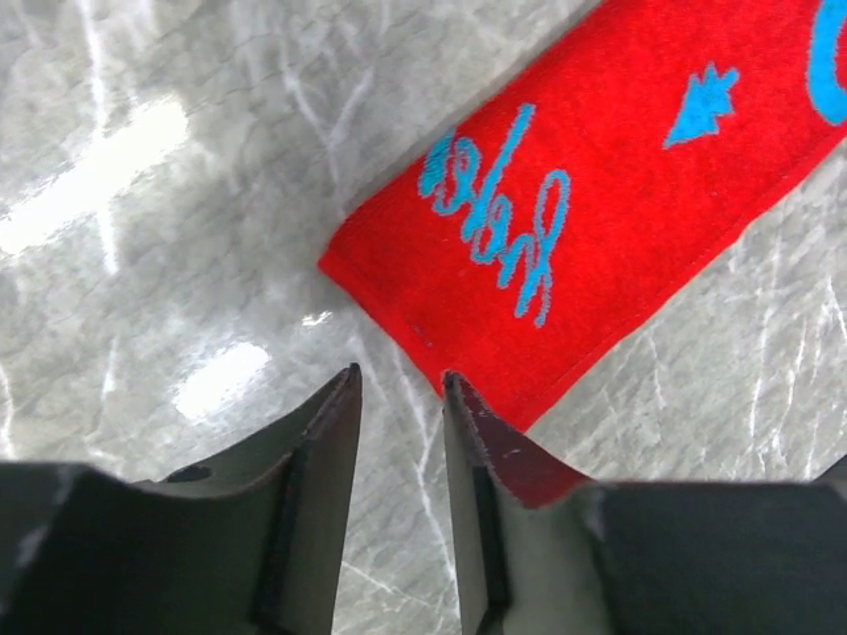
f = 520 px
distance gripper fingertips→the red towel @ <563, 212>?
10.6 cm
